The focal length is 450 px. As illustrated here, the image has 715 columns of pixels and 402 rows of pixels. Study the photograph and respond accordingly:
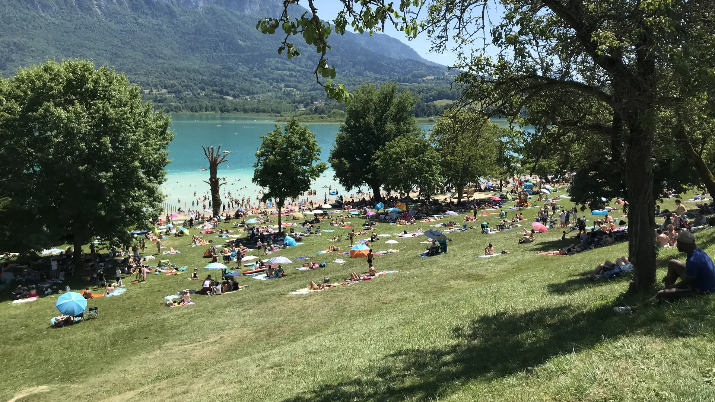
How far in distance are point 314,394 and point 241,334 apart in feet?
23.8

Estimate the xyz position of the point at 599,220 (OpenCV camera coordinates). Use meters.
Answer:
(14.30, 1.18, 26.56)

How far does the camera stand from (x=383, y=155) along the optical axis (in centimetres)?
4612

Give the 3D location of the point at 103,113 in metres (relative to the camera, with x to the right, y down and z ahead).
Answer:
(-13.20, -4.54, 23.41)

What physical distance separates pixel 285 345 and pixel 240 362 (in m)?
1.39

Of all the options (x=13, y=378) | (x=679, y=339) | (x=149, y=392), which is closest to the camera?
(x=679, y=339)

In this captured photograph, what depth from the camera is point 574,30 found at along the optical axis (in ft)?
28.0

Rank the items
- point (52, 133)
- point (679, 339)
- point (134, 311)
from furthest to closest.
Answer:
point (52, 133)
point (134, 311)
point (679, 339)

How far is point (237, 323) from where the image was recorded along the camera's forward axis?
1544cm

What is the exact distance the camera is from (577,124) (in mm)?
8930

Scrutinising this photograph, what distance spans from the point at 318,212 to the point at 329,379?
34206mm

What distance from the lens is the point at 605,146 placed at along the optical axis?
1123 centimetres

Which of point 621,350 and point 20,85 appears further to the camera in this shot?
point 20,85

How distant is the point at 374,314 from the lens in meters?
14.2

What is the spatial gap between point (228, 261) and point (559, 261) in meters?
18.3

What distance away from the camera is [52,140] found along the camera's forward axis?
21.8 meters

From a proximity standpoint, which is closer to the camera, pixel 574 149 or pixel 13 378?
pixel 13 378

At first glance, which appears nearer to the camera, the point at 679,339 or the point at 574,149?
the point at 679,339

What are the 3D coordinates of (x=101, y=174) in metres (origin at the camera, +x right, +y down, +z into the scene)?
(-12.67, -1.34, 22.28)

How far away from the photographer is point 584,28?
7.83 meters

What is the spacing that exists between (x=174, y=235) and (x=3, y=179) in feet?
51.6

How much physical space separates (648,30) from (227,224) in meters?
37.2

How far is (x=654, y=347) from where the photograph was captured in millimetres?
5750
